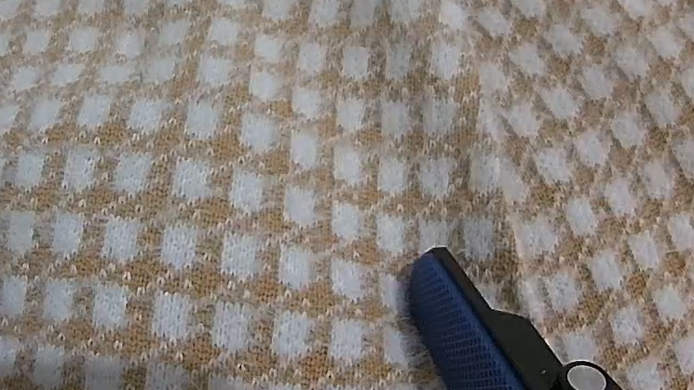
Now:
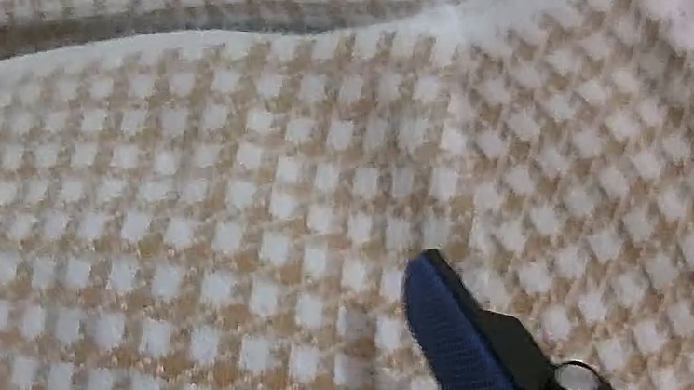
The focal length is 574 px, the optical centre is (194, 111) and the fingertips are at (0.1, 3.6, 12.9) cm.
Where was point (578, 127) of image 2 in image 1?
[587, 3]
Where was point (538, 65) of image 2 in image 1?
out of view
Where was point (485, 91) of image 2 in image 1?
out of view
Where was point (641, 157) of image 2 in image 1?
[658, 35]
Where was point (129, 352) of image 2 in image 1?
[89, 258]
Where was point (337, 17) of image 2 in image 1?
out of view
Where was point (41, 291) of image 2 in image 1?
out of view
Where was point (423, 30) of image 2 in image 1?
out of view
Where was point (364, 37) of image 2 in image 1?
out of view
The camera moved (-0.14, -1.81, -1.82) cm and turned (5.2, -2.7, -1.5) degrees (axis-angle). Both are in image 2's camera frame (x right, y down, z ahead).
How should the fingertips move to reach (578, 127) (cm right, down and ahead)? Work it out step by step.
Match in image 1: (587, 3)
Lens distortion: too large to triangulate
Depth by eye ≈ 13.2 cm
Right of the camera ≈ 10.5 cm
Down from the camera ≈ 0.4 cm
Offset = (right, down, depth) - fingertips = (10.5, 0.4, 13.2) - (0.1, 3.6, 12.9) = (10.4, -3.2, 0.3) cm
Would the fingertips close on that exact spot? no
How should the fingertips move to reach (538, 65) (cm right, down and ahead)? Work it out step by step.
Match in image 1: out of view, so can't triangulate
Depth by eye ≈ 14.3 cm
Right of the camera ≈ 9.9 cm
Down from the camera ≈ -1.3 cm
Offset = (right, down, depth) - fingertips = (9.9, -1.3, 14.3) - (0.1, 3.6, 12.9) = (9.8, -4.9, 1.4) cm
Would the fingertips close on that exact spot? no
